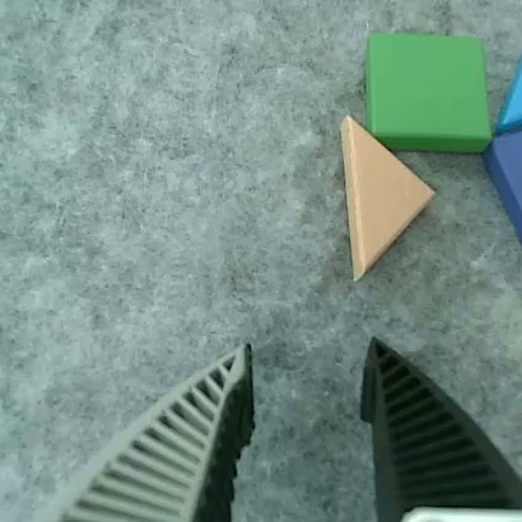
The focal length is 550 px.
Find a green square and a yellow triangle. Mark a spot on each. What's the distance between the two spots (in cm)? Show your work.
Green square: pixel (427, 96), depth ~ 16.1 cm
Yellow triangle: pixel (386, 194), depth ~ 15.3 cm
Gap across the image ~ 3.3 cm
Depth gap = 16.1 - 15.3 = 0.8 cm
Straight-line distance = sqrt(gap across the image**2 + depth gap**2) = sqrt(3.3**2 + 0.8**2) = 3.4 cm
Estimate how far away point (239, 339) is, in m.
0.149
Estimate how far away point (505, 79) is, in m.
0.178
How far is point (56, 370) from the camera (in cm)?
14.2
